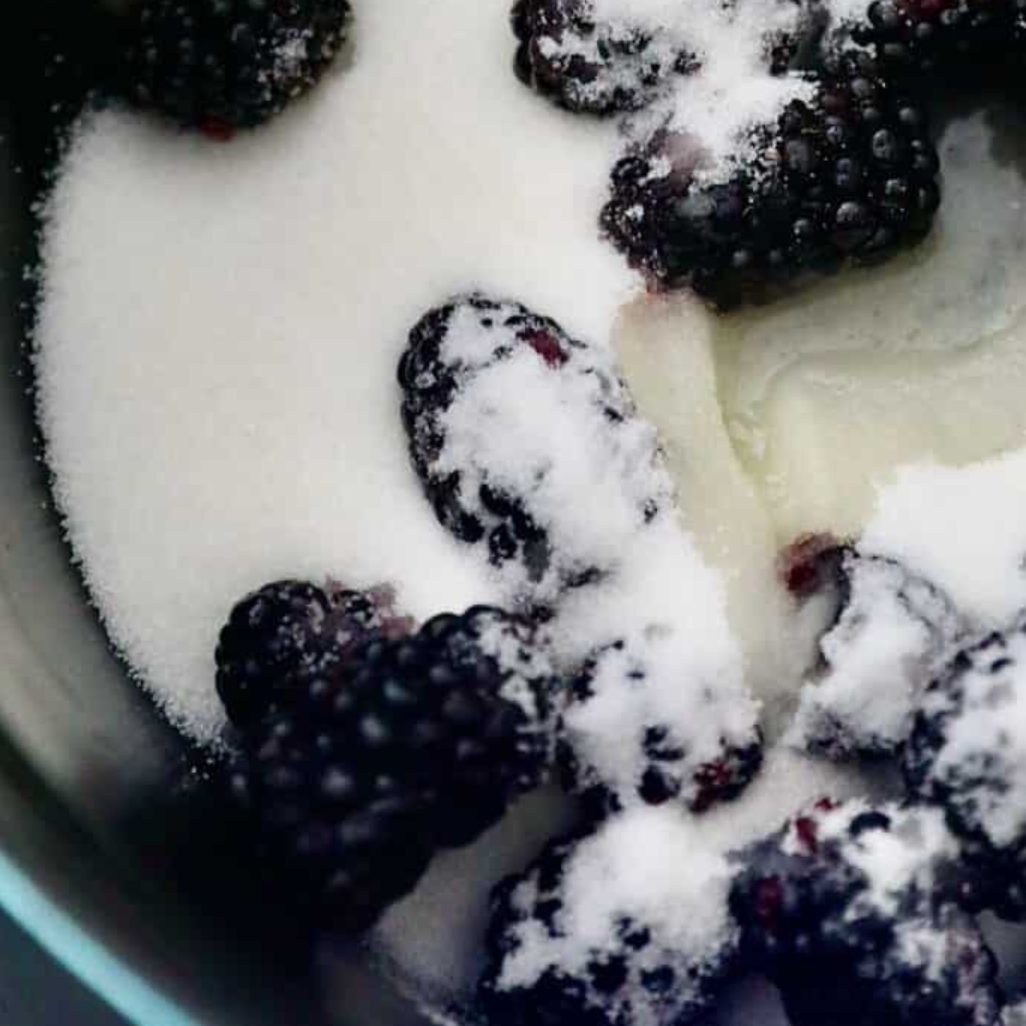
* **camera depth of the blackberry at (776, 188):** 29.1 centimeters.
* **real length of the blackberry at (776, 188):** 2.9 centimeters.
